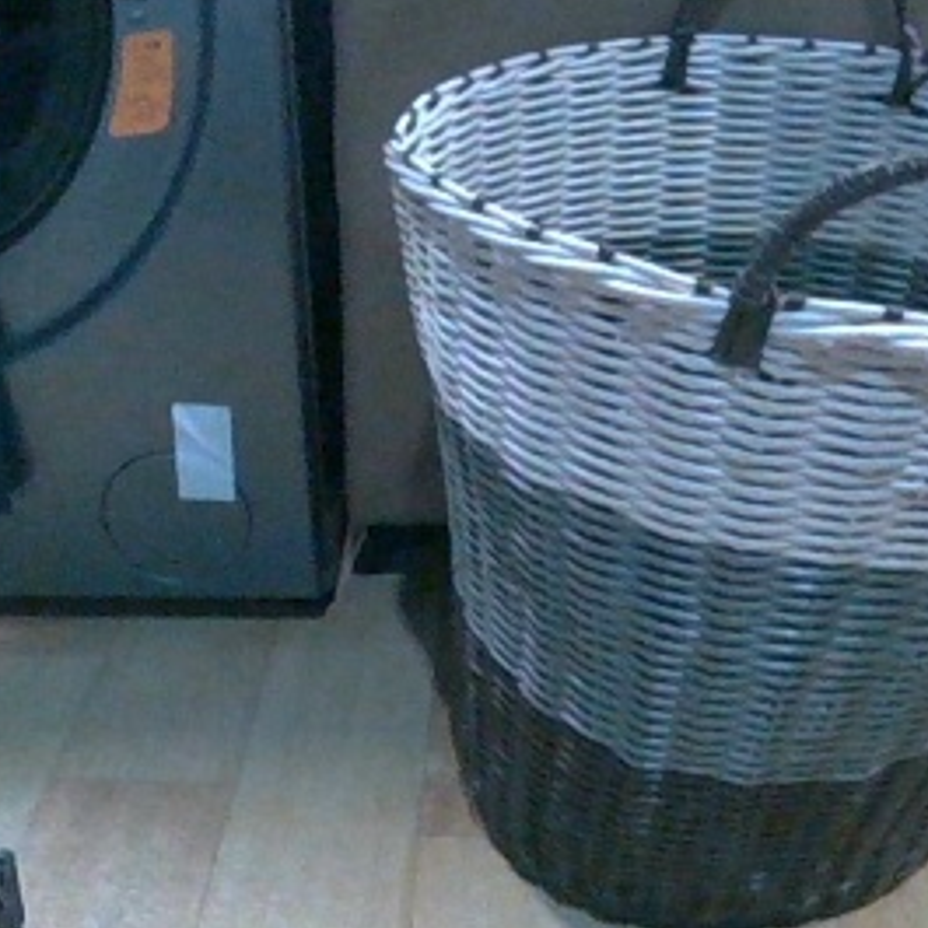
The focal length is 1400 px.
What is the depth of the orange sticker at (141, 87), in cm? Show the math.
Actual span ≈ 5.9 cm
Opposite edges: (141, 33), (141, 134)
Span in pixels = 134 − 33 = 101 px
Distance from the camera = focal length × actual span ÷ span in pixels = 1400 × 5.9 ÷ 101 = 81.8 cm
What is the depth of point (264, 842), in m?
0.845
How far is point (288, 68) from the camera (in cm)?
84.3
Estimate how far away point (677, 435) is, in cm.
56.5
